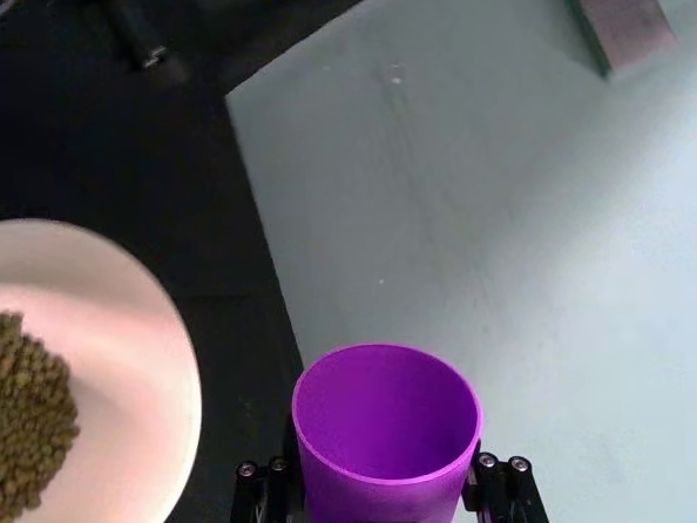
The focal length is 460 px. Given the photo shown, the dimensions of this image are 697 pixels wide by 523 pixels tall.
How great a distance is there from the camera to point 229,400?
1.217 ft

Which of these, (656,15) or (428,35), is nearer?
(656,15)

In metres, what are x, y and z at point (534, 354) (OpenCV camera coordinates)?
(0.282, 0.142, 0.701)

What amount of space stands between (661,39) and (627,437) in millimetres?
576

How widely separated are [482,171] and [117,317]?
0.630 metres

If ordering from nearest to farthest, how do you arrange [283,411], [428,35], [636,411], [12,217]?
1. [12,217]
2. [283,411]
3. [636,411]
4. [428,35]

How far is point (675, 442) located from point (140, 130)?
0.766 meters

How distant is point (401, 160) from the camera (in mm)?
782

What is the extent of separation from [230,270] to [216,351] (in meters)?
0.089

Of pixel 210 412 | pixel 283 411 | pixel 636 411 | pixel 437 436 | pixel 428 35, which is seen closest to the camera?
pixel 437 436

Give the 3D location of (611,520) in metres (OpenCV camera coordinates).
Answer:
(0.374, 0.368, 0.654)

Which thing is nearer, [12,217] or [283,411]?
[12,217]

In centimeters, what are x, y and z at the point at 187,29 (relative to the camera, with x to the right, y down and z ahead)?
(-18.6, -26.7, 52.6)

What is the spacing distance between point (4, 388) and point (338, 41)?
0.788 meters

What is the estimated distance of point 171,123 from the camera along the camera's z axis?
0.435 meters

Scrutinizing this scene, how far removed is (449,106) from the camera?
2.502 ft

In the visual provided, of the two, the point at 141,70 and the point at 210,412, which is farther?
the point at 141,70

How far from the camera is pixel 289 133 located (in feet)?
2.800

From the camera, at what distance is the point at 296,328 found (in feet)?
2.717

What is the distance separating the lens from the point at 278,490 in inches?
5.10

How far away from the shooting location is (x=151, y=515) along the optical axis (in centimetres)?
19.0

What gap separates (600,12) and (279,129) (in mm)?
549

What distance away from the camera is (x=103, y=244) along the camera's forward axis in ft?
0.685
